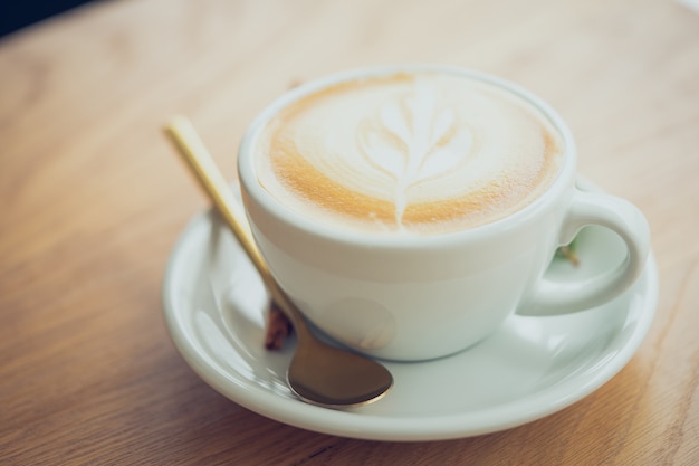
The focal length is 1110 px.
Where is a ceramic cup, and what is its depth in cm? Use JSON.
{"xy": [436, 266], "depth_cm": 30.0}
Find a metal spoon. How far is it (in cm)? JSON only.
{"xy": [310, 353], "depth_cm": 33.7}
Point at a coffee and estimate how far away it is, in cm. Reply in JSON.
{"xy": [409, 154], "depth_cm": 33.7}
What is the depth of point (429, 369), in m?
0.335
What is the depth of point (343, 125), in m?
0.351
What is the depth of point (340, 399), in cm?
31.6
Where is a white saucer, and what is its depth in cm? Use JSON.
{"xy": [424, 387], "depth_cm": 32.8}
